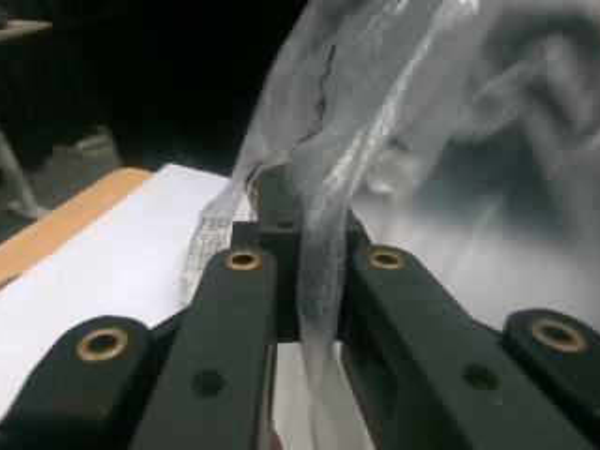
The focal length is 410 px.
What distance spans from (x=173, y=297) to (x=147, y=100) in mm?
1152

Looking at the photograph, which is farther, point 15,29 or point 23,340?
point 15,29

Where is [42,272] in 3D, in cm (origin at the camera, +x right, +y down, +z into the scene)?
(-26.0, 4.8, 39.0)

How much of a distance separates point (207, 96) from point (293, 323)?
127.5 cm

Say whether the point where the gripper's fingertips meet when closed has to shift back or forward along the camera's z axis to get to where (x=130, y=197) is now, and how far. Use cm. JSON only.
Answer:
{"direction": "forward", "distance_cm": 39.0}

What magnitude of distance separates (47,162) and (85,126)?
27.4cm

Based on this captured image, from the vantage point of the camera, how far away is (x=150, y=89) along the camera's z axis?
131.8 cm

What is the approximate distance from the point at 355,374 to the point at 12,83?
218.0cm

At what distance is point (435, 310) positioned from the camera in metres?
0.067

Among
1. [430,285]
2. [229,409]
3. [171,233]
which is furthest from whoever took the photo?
[171,233]

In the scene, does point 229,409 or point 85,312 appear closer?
point 229,409

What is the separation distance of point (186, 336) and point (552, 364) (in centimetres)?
5.2

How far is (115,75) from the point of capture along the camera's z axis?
4.079 ft

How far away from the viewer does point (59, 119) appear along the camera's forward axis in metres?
1.941

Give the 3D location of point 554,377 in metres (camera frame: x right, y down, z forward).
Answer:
(0.034, 0.021, 0.057)

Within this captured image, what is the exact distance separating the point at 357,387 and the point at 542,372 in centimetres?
3.4

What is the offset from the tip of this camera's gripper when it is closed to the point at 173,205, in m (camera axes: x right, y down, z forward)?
(-0.151, -0.019, 0.377)

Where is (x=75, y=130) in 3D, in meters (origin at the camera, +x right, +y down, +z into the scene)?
(-1.174, -0.496, 2.040)

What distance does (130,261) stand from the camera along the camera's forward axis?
1.322ft

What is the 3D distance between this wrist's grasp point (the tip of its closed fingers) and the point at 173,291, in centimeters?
29.4

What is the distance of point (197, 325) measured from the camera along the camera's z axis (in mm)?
62

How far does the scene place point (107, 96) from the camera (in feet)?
4.134

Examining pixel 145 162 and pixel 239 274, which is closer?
pixel 239 274

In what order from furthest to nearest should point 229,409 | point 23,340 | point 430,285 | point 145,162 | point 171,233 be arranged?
point 145,162 > point 171,233 > point 23,340 > point 430,285 > point 229,409

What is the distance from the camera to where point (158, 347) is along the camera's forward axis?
65mm

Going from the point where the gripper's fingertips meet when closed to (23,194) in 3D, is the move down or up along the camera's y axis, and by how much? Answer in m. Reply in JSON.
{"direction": "up", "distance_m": 0.119}

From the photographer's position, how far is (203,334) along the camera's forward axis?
60 millimetres
